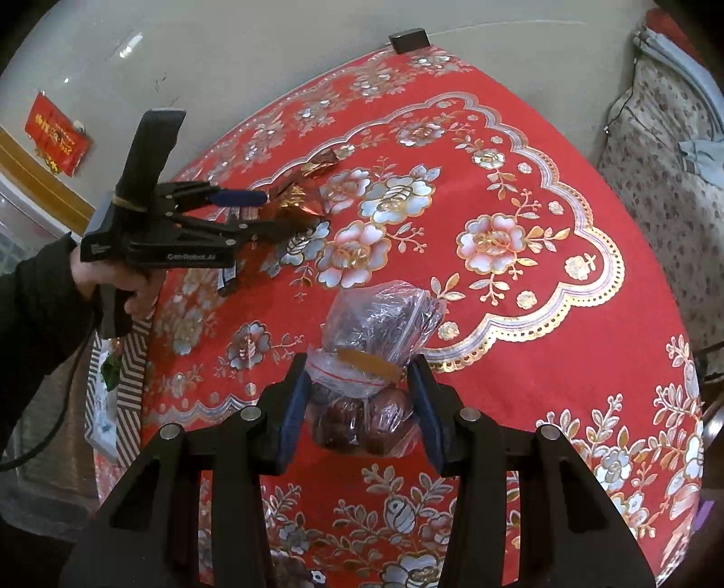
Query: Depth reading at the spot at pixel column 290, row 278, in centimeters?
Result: 22.6 cm
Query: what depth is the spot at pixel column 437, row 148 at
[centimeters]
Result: 21.9 cm
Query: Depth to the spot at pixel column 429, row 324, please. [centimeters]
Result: 11.5 cm
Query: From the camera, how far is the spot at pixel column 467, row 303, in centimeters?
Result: 15.9 cm
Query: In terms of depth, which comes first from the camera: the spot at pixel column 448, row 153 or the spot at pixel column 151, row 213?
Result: The spot at pixel column 151, row 213
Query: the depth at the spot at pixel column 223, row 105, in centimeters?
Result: 46.1 cm
